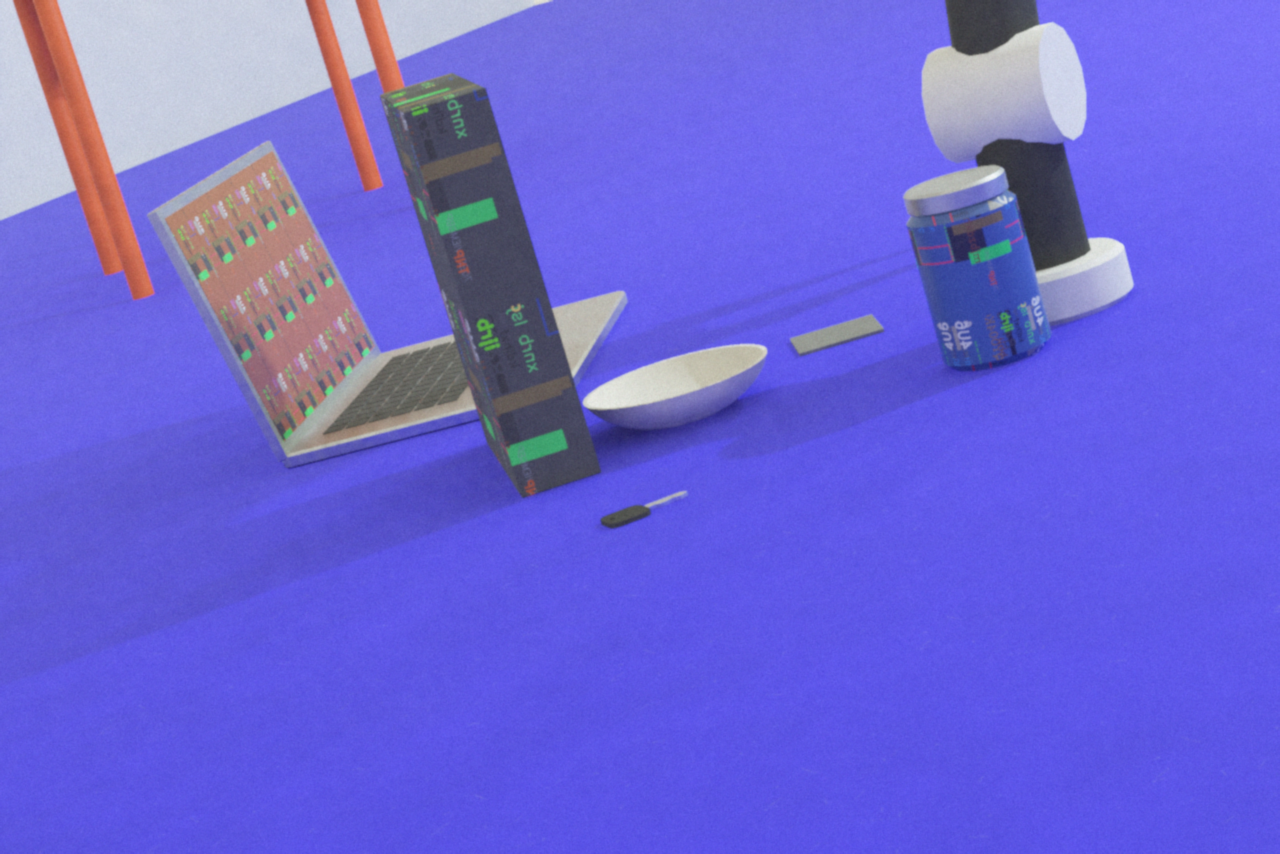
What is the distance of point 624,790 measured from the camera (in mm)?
1222

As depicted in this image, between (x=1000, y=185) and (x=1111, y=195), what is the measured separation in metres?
0.504

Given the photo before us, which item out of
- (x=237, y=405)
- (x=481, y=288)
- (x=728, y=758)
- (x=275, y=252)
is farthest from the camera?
(x=237, y=405)

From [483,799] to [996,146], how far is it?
757 millimetres

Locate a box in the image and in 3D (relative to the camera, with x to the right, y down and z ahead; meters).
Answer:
[490,281], at (-0.096, -0.094, 1.788)

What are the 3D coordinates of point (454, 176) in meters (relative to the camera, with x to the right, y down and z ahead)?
(-0.119, -0.160, 1.772)

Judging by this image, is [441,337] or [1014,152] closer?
[1014,152]

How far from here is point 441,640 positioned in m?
1.542

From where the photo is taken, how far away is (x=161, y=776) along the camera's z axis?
1.444 meters

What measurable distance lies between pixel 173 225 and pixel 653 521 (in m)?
0.616

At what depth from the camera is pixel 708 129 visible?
11.338 feet

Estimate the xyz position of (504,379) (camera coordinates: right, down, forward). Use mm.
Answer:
(-88, -31, 1800)

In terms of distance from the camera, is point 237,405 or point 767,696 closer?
point 767,696

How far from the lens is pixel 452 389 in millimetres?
2188

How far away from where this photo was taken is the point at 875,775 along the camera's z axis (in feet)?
3.780

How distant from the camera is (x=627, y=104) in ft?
13.197

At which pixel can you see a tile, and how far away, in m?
[836,335], 2.017 m

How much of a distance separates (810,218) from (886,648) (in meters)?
1.302

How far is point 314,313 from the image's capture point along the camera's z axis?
2334 mm
